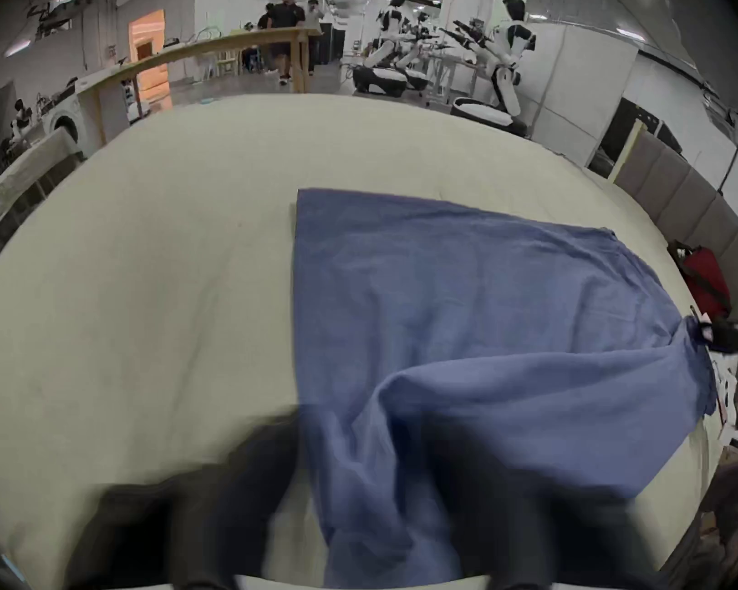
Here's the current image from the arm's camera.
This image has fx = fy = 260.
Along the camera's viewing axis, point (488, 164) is sixteen inches out.
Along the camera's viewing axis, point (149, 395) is five inches out.
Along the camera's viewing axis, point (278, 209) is nine inches out.
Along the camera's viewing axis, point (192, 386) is five inches out.
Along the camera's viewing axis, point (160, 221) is eight inches out.
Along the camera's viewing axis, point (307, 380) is six inches out.
